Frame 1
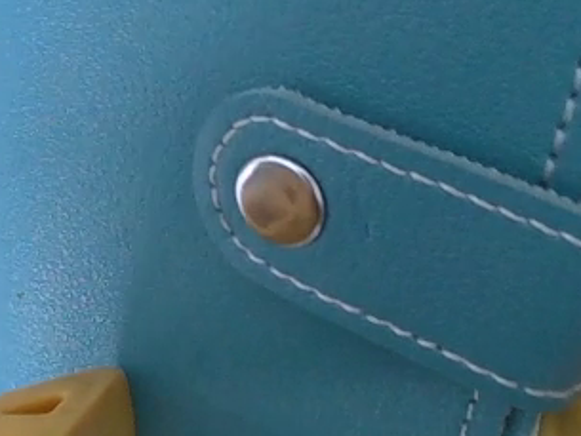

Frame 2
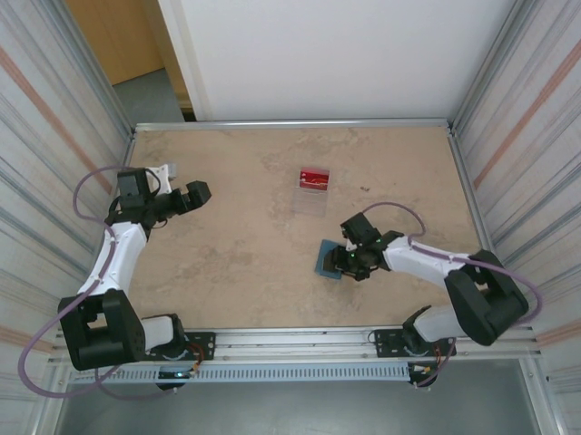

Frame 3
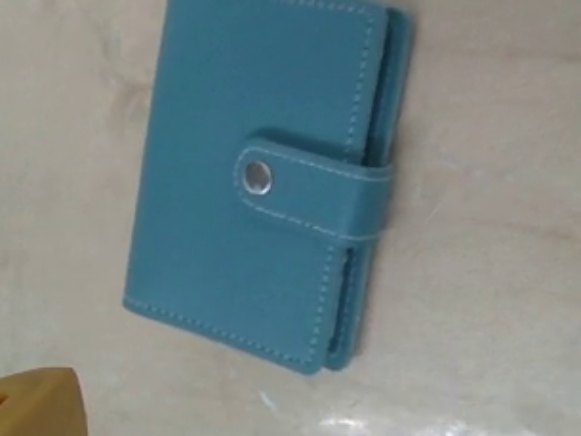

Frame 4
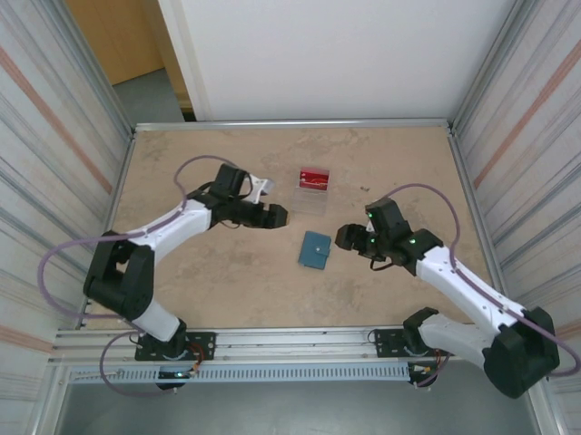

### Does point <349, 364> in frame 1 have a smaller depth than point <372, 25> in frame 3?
yes

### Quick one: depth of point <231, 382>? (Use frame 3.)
roughly 25.1 cm

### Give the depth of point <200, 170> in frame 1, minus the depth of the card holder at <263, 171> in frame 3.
-13.4 cm

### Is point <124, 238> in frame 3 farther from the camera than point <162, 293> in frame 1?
yes

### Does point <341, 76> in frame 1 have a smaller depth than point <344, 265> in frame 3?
yes

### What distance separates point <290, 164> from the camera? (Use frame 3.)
roughly 20.2 cm

